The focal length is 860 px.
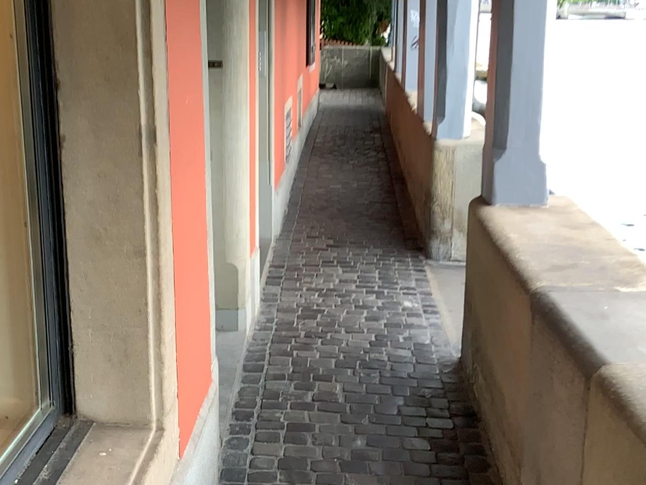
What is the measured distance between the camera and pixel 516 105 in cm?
340

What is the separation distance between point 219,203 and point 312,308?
122 centimetres

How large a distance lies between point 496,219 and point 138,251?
5.72 ft

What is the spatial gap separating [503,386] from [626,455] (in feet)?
3.54

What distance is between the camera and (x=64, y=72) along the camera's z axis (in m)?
1.82

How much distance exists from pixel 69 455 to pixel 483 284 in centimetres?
183

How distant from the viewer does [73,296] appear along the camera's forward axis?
196 cm

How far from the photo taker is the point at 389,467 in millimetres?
2958

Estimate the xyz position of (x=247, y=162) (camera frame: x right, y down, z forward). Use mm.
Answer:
(-363, -387, 4153)

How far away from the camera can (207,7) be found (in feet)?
10.1

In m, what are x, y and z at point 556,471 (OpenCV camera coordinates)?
(0.58, 0.56, 2.19)

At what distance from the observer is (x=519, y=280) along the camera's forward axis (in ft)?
8.60

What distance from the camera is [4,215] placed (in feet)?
6.49

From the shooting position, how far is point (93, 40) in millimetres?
1807

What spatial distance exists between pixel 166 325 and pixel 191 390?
425mm

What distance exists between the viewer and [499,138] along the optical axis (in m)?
3.46

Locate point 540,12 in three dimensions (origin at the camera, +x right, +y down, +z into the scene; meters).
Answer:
(0.82, -0.87, 3.30)
